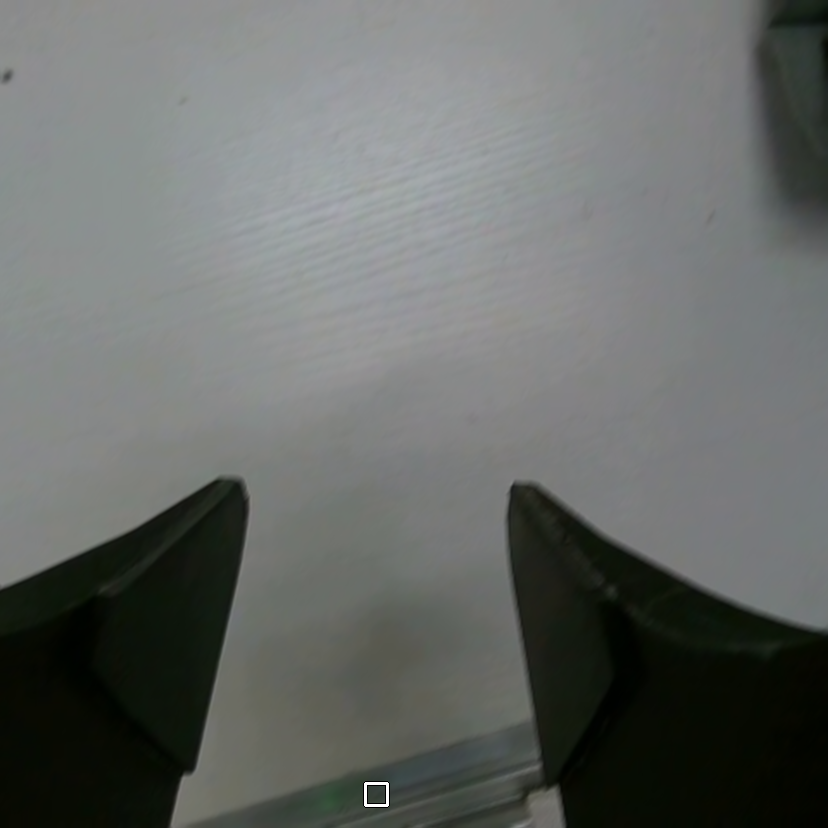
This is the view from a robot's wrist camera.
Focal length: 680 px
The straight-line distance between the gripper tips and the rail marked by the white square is 0.199 m.
